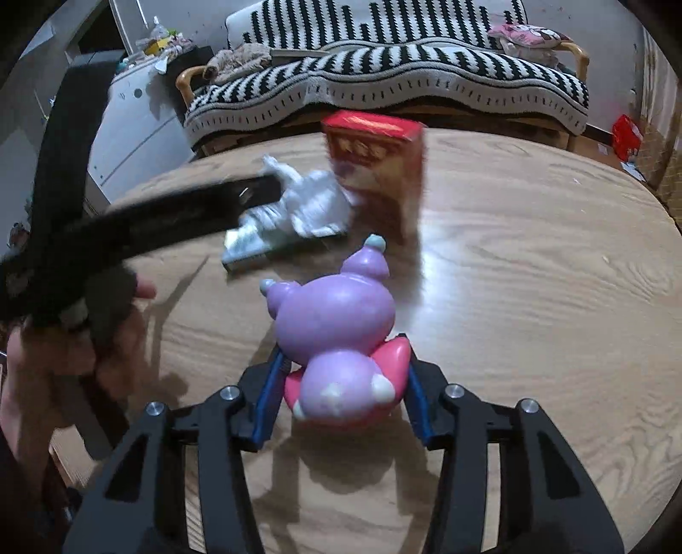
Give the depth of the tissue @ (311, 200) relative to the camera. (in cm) Close to 16.1 cm.
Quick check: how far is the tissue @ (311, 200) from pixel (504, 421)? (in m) approx 0.156 m
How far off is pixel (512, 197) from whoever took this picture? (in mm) Somewhere near 199 mm.
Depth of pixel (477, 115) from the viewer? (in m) 0.655 m, roughly.
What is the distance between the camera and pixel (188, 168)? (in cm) The camera is 37.8 cm from pixel (188, 168).
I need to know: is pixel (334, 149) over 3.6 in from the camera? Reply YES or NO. YES.
